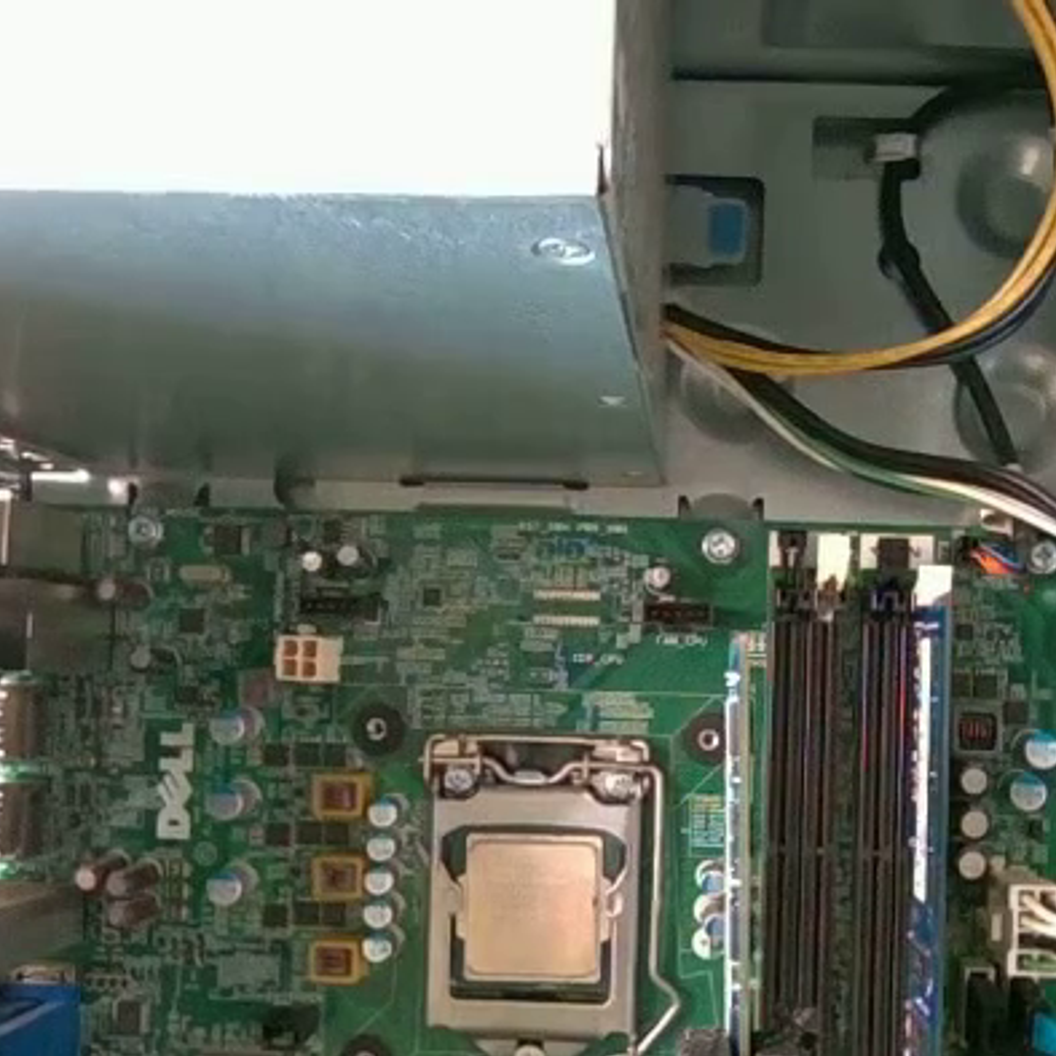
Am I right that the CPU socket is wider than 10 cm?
No
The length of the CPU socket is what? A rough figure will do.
7 cm
